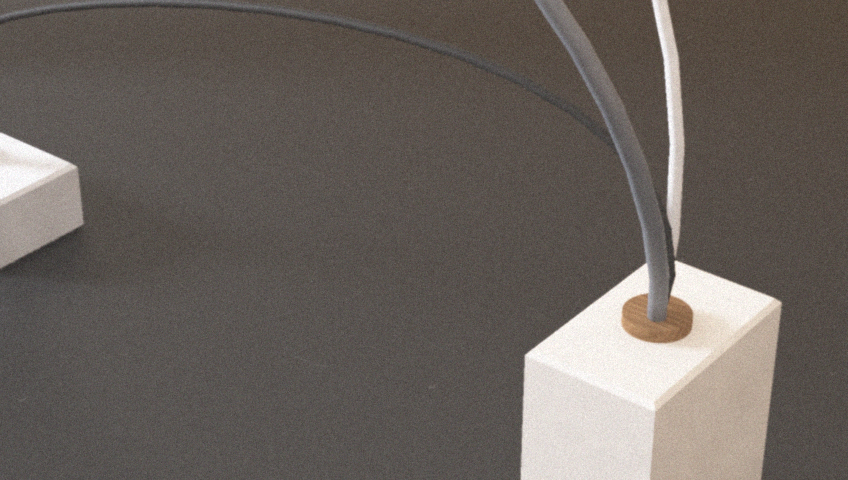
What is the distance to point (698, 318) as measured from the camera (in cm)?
66.6

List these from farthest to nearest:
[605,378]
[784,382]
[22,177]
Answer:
[22,177] → [784,382] → [605,378]

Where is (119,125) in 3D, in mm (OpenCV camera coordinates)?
(-164, -62, 1005)

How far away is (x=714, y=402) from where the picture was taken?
2.162 ft

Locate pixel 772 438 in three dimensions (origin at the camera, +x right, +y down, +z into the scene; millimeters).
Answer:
(143, 81, 766)

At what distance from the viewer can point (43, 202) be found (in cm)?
88.4

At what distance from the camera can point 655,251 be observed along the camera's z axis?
61.6cm

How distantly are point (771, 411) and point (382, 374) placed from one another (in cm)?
16.5

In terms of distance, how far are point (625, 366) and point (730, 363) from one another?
4.3 cm

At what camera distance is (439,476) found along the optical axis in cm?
74.4

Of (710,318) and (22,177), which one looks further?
(22,177)

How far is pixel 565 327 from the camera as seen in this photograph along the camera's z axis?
66.1 centimetres

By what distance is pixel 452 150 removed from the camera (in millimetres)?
981

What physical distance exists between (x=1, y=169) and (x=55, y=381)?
0.446ft

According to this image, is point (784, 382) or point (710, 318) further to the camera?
point (784, 382)

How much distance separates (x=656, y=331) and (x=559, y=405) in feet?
0.139

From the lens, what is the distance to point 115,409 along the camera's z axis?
0.783m

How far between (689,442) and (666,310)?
0.154 ft

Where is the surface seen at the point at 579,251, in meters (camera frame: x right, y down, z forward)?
(0.074, 0.005, 0.893)

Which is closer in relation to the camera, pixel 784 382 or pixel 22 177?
pixel 784 382

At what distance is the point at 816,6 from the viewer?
3.746 ft

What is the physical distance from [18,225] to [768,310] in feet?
1.231

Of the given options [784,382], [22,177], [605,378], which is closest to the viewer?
[605,378]
